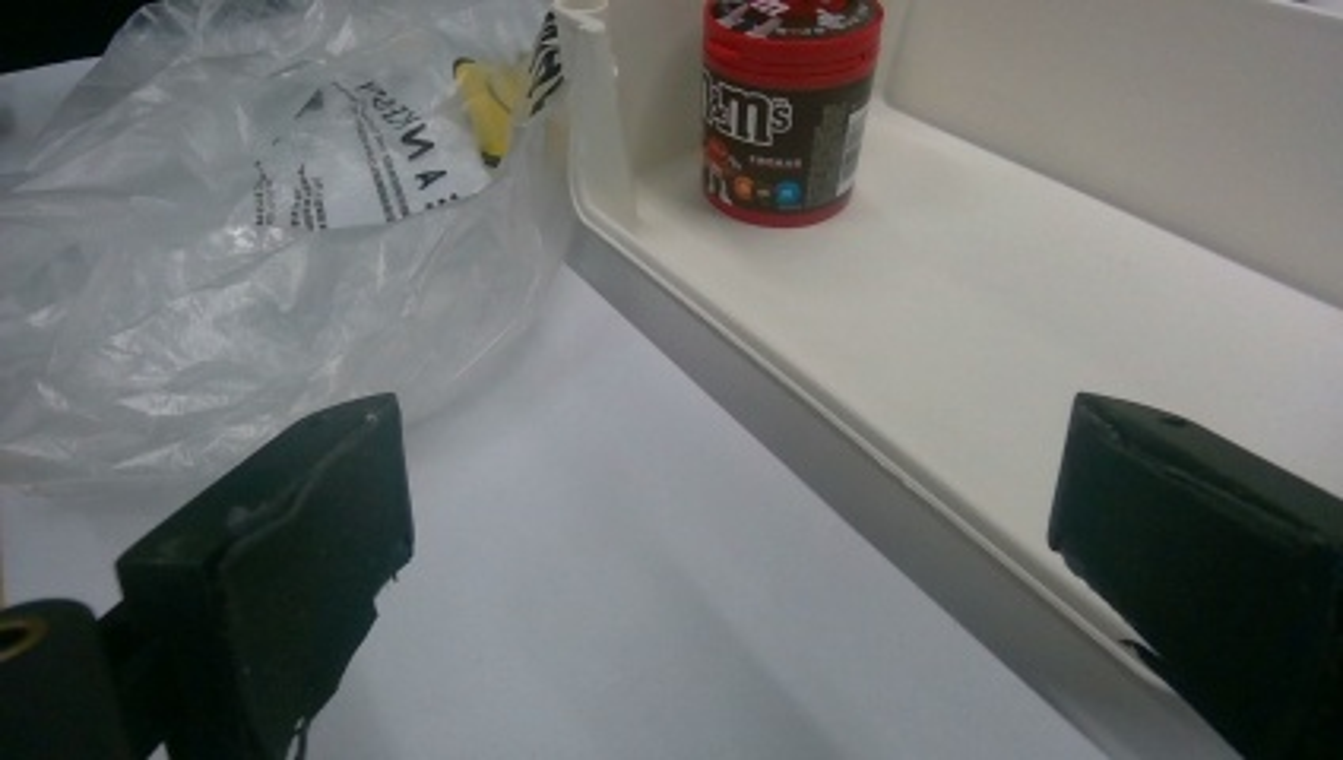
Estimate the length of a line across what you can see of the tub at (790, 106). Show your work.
True size ≈ 5.9 cm
Opposite edges: (704, 114), (866, 114)
Apparent size = 866 - 704 = 162 px
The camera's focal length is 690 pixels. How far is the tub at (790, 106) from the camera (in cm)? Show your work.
Depth = focal length · true size / apparent size = 690 · 5.9 / 162 = 25.1 cm
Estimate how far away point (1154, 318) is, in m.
0.242
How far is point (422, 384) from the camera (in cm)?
19.9
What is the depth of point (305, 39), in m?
0.352
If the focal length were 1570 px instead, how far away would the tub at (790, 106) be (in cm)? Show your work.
Depth = focal length · true size / apparent size = 1570 · 5.9 / 162 = 57.2 cm
